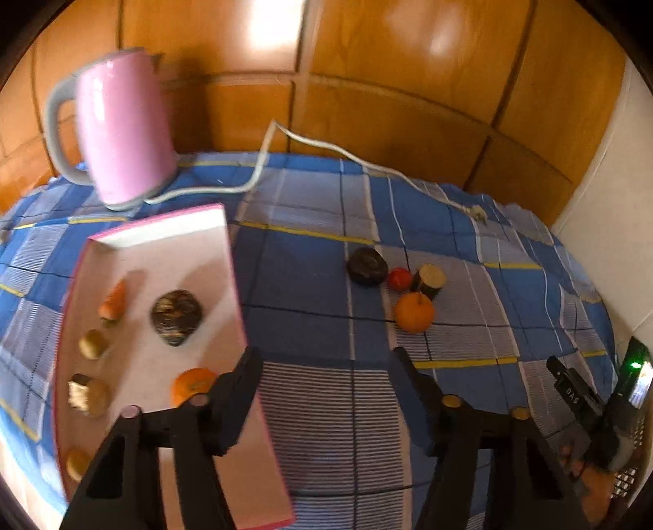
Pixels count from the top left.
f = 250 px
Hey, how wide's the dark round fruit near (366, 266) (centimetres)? approximately 4.1 cm
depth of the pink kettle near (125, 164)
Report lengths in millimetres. approximately 227 mm
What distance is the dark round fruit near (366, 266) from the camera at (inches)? approximately 9.7 in
